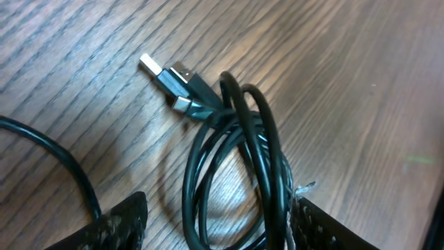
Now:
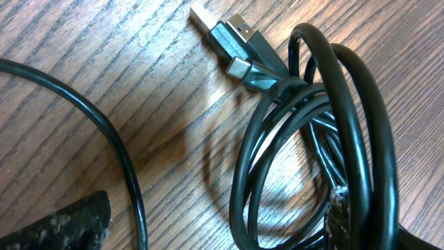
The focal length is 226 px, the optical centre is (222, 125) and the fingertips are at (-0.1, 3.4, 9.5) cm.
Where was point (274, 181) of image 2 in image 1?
[222, 194]
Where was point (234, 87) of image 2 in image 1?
[180, 119]
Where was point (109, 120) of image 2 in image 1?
[70, 154]
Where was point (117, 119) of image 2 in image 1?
[77, 153]
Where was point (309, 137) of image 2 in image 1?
[245, 154]
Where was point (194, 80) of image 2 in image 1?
[146, 115]
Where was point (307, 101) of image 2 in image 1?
[238, 126]
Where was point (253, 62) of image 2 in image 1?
[193, 98]
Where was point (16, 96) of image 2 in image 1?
out of view
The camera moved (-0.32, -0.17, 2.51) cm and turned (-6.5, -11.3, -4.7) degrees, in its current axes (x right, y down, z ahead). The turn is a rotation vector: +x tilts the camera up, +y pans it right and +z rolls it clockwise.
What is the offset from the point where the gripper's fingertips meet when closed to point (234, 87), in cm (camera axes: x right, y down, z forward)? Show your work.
Same point in image 1: (180, 119)
Lens distortion: small
With the camera's turn undone = (180, 119) rotated by (6.5, 11.3, 4.7) degrees = (227, 92)
Shift in x = 227 − 234 = -7 px, too small to triangulate
Depth by eye ≈ 11.7 cm
Right of the camera = (x − centre x) × depth / focal length = (234 − 222) × 11.7 / 226 = 0.6 cm
Down from the camera = (y − centre y) × depth / focal length = (87 − 125) × 11.7 / 226 = -2.0 cm
From the fingertips = (right, down, depth) − fingertips = (0.6, -2.0, 11.7) − (-0.1, 3.4, 9.5) = (0.7, -5.4, 2.2) cm
Would closing now pinch that exact spot? no
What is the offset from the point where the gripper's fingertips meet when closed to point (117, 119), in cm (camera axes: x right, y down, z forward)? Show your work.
Same point in image 1: (77, 153)
Lens distortion: small, but the point shifts too little to triangulate reliably
Depth by eye ≈ 10.3 cm
Right of the camera = (x − centre x) × depth / focal length = (117 − 222) × 10.3 / 226 = -4.8 cm
Down from the camera = (y − centre y) × depth / focal length = (119 − 125) × 10.3 / 226 = -0.3 cm
From the fingertips = (right, down, depth) − fingertips = (-4.8, -0.3, 10.3) − (-0.1, 3.4, 9.5) = (-4.7, -3.7, 0.8) cm
Would closing now pinch that exact spot? no
